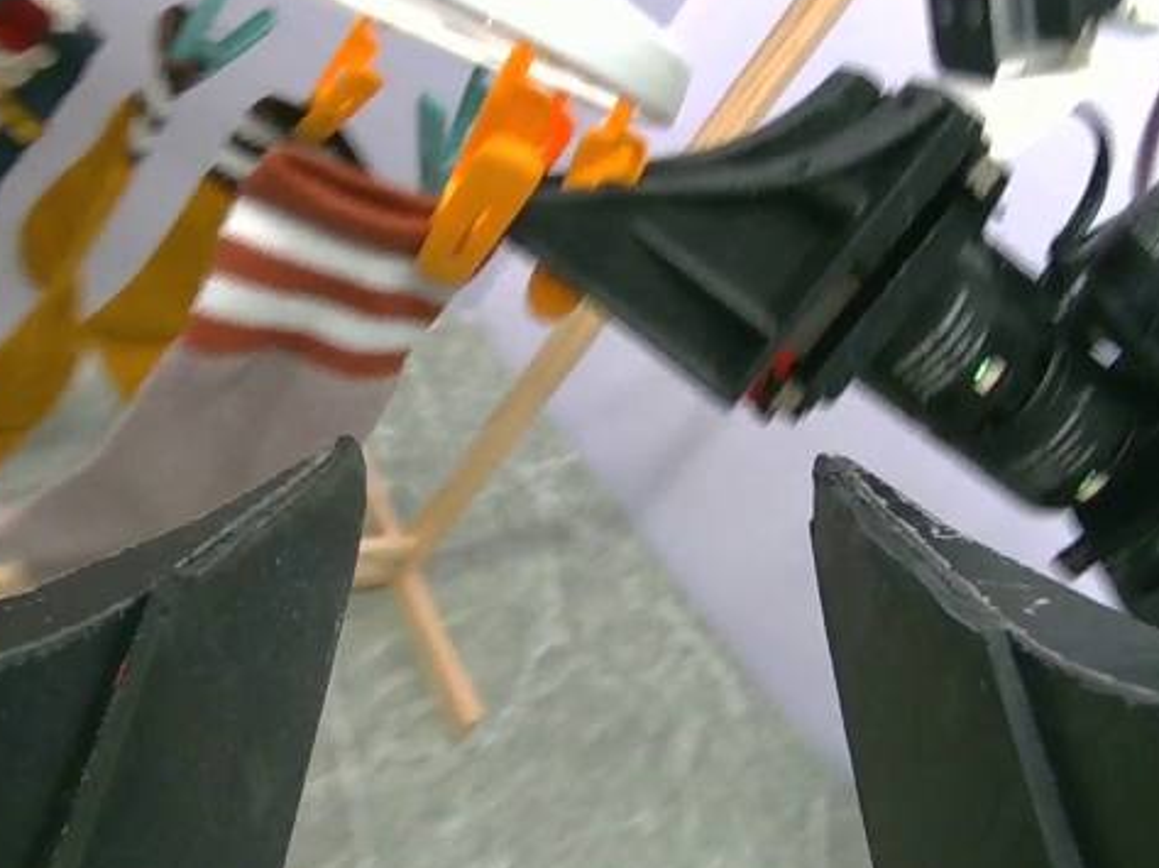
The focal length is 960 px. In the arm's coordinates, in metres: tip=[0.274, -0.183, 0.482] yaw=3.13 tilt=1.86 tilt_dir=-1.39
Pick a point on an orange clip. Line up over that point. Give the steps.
Orange clip: pixel (487, 169)
Where the gripper would land: below the picture
Error right in the picture: about -0.031 m
Error up in the picture: about 0.094 m
Picture right, in the arm's axes = (cos(yaw), sin(yaw)) = (cos(3.13), sin(3.13)) = (-1.000, 0.012)
Picture up, in the arm's axes = (-sin(yaw), cos(yaw)) = (-0.012, -1.000)
Move = error right * picture right + error up * picture up = -0.031 * (-1.000, 0.012) + 0.094 * (-0.012, -1.000) = (0.030, -0.094) m
Target = tip + move = (0.274, -0.183) + (0.030, -0.094) = (0.304, -0.277) m
Distance to move = sqrt(0.030^2 + (-0.094)^2) = 0.099 m
Lined up before the move (within 0.02 m)? 0.099 >= 0.02, so no
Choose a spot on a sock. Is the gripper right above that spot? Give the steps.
Sock: pixel (250, 389)
Where the gripper would land: below the picture
Error right in the picture: about -0.054 m
Error up in the picture: about 0.099 m
Picture right, in the arm's axes = (cos(yaw), sin(yaw)) = (cos(3.13), sin(3.13)) = (-1.000, 0.012)
Picture up, in the arm's axes = (-sin(yaw), cos(yaw)) = (-0.012, -1.000)
Move = error right * picture right + error up * picture up = -0.054 * (-1.000, 0.012) + 0.099 * (-0.012, -1.000) = (0.053, -0.100) m
Target = tip + move = (0.274, -0.183) + (0.053, -0.100) = (0.327, -0.283) m
Distance to move = sqrt(0.053^2 + (-0.100)^2) = 0.113 m
Lined up (within 0.02 m)? 0.113 >= 0.02, so no
